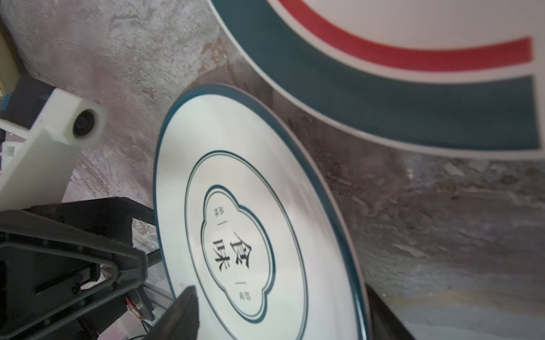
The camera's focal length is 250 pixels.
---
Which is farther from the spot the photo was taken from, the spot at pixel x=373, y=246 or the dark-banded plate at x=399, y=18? The spot at pixel x=373, y=246
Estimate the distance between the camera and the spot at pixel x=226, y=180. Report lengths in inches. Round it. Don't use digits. Six inches
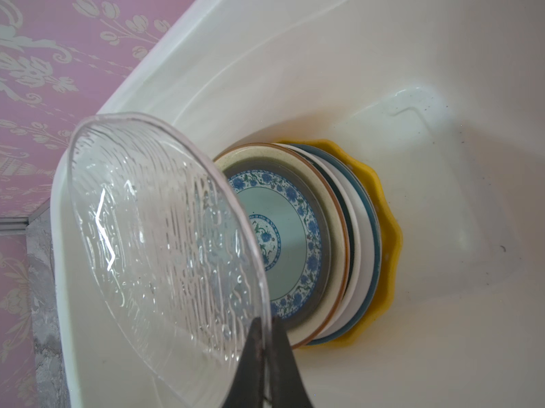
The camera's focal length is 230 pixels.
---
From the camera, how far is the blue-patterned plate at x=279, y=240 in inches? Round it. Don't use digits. Nine inches
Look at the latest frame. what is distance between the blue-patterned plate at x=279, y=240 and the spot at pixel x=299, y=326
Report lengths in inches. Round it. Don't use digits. Three inches
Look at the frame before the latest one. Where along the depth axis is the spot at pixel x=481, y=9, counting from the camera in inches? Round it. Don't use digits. Two inches
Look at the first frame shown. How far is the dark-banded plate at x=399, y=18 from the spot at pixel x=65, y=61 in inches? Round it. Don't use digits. Twelve inches
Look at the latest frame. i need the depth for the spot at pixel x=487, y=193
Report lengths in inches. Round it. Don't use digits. Eight inches
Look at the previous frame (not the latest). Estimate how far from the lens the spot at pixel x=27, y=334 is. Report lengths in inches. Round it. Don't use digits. Five inches
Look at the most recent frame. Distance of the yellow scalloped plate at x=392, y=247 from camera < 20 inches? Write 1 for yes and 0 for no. 1
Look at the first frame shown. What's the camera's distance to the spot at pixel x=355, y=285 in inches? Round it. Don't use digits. Three inches
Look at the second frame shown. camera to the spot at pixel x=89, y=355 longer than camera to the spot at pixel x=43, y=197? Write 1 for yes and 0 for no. 0
